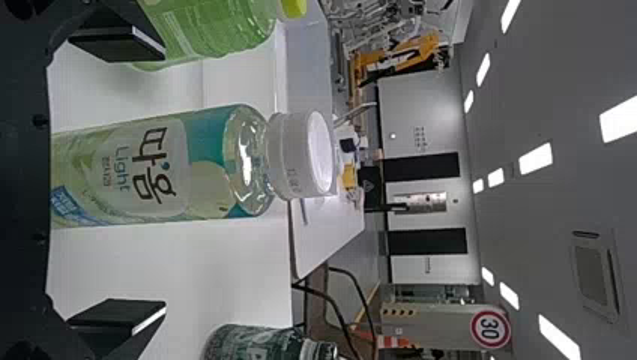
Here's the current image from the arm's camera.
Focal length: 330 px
How far does the camera sit from the white-capped bottle at (153, 170)? Answer in a sentence. Answer: The range from the camera to the white-capped bottle at (153, 170) is 138 millimeters.
Compute the depth of the surface at (63, 308) in camera coordinates. Answer in a sentence. Answer: The surface at (63, 308) appears at a camera distance of 190 millimeters.
What depth does the camera see the surface at (187, 129) at? Answer in a sentence. Answer: The range from the camera to the surface at (187, 129) is 138 millimeters.
depth of the surface at (125, 209)
Answer in a sentence. Answer: Looking through the camera, the surface at (125, 209) is about 149 millimeters away.
Depth of the surface at (150, 216) from the viewer? Answer in a sentence. Answer: The picture puts the surface at (150, 216) at a depth of 153 millimeters.
What's the camera depth reading for the surface at (188, 149)? Answer in a sentence. Answer: The surface at (188, 149) has a depth from the camera of 135 millimeters.
